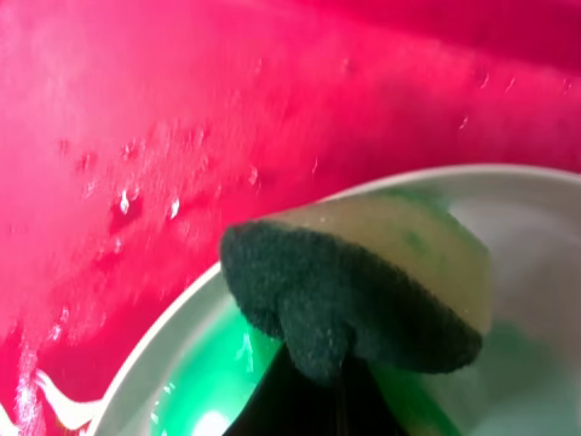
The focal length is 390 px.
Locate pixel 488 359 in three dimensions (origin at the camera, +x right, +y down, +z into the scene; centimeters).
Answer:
(5.3, 3.8, 10.1)

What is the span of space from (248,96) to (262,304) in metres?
0.051

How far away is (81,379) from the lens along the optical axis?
10.5cm

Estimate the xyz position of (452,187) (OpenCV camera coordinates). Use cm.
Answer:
(4.0, -0.8, 9.5)

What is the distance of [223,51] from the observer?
97mm

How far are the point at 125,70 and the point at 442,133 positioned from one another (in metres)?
0.080

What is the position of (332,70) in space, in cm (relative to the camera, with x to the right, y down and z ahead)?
(1.1, -3.7, 9.8)

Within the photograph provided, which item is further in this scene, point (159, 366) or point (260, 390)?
point (159, 366)

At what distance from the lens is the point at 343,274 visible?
77mm

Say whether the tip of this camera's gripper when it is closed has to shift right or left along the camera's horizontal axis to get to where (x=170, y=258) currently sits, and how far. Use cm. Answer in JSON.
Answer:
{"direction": "left", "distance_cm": 3.7}

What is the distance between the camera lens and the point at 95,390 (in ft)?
0.344

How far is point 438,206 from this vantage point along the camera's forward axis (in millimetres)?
96

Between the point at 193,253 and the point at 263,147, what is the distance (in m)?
0.032

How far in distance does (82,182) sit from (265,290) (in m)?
0.055

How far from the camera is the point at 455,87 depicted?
0.322ft

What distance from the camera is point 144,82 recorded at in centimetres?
9.8

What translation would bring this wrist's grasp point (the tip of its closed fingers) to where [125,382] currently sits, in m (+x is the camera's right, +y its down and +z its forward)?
(-0.047, 0.006, 0.004)

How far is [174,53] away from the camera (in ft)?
0.318

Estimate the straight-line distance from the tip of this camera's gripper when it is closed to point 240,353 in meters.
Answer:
0.018

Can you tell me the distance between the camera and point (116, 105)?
0.098 metres

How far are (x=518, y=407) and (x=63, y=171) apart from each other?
0.134 m

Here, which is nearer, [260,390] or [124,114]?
[260,390]

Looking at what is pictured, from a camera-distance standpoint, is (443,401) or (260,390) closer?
(260,390)
